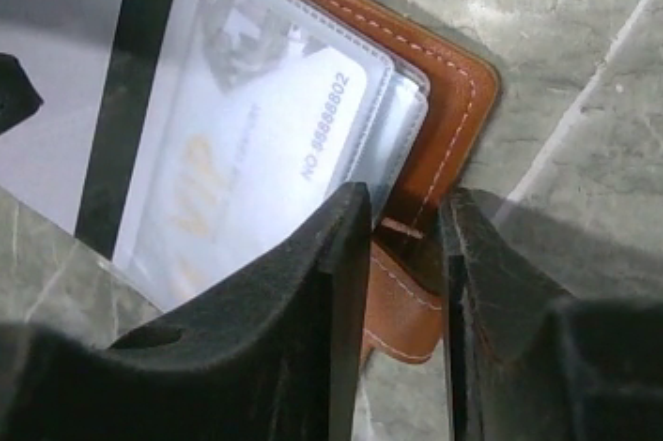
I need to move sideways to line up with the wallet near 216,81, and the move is 0.042 meters to the left.
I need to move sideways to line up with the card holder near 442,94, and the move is 0.005 meters to the right.
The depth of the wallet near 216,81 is 0.155 meters.
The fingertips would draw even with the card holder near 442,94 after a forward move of 0.011 meters.
